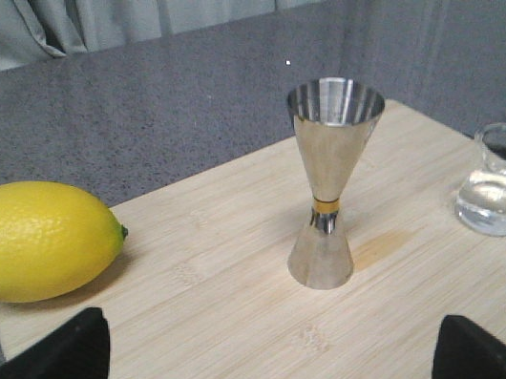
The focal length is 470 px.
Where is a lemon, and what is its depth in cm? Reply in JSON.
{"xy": [45, 236], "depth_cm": 23.7}
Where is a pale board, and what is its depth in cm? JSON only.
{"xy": [251, 363], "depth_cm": 24.4}
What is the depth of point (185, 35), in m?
0.64
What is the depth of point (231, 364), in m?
0.24
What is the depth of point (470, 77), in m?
0.55
